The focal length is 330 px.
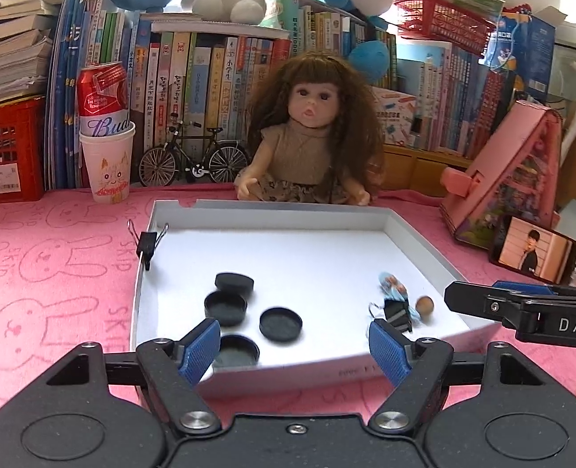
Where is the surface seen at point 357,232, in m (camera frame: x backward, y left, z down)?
(-0.430, -0.091, -0.002)

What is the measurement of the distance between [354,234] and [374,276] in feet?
0.289

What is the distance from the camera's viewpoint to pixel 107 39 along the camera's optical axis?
353mm

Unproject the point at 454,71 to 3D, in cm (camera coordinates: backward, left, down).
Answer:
(-55.3, -33.4, -33.3)

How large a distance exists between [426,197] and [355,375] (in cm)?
46.2

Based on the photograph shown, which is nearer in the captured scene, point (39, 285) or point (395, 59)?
point (39, 285)

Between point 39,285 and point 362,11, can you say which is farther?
point 362,11

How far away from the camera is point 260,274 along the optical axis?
1.041ft

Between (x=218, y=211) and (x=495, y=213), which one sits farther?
(x=495, y=213)

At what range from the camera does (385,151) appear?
0.559 m

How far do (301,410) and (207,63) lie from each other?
0.475 metres

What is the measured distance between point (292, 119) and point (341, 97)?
0.073 m

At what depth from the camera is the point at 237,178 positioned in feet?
1.510

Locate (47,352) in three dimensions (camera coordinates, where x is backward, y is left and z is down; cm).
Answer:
(-18.4, 17.8, 8.5)

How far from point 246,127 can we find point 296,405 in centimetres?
37.6

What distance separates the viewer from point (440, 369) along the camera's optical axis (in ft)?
0.253

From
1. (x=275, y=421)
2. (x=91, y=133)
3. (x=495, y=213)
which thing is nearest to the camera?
(x=275, y=421)

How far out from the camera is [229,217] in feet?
1.243

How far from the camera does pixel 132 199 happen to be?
0.421 m

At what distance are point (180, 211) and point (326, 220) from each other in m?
0.178

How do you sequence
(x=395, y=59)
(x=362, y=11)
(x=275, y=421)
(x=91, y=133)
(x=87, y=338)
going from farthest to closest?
(x=395, y=59) → (x=362, y=11) → (x=91, y=133) → (x=87, y=338) → (x=275, y=421)

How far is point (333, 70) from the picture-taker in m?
0.372

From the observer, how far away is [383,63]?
1.610 ft
